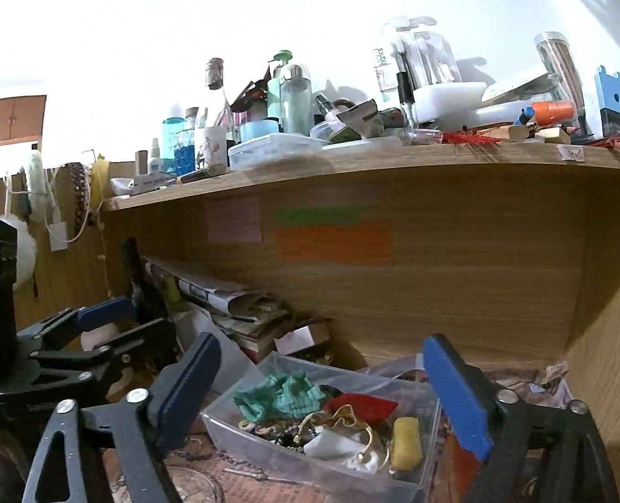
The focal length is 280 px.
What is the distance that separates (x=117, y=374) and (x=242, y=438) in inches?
8.03

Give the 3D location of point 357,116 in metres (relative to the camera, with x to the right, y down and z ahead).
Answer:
(0.032, -0.093, 0.178)

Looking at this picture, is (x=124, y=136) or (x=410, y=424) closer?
(x=410, y=424)

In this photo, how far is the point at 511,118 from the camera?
16.8 cm

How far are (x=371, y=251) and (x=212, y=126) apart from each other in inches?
11.65

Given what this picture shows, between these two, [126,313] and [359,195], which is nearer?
[126,313]

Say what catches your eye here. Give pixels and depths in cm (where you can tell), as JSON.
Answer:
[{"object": "wooden shelf", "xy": [375, 162], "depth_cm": 19.3}, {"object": "gold-edged scrunchie", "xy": [342, 419], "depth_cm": 25.4}, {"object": "green cloth scrunchie", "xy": [283, 398], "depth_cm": 31.7}, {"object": "clear plastic box", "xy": [246, 437]}]

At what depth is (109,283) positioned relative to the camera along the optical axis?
433mm

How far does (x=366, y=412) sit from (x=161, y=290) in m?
0.387

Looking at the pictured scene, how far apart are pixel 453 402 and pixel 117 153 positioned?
30.74 inches

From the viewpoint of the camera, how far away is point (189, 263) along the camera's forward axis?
59.3 cm

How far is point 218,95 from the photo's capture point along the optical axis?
0.314 meters

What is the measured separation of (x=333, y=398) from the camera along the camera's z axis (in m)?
0.323

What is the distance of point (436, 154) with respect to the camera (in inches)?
6.77

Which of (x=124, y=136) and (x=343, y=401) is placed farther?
(x=124, y=136)

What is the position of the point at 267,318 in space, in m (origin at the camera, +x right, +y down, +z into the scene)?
(-0.071, 0.111, 0.458)

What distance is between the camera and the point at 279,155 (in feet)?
0.680

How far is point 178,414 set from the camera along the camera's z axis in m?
0.066
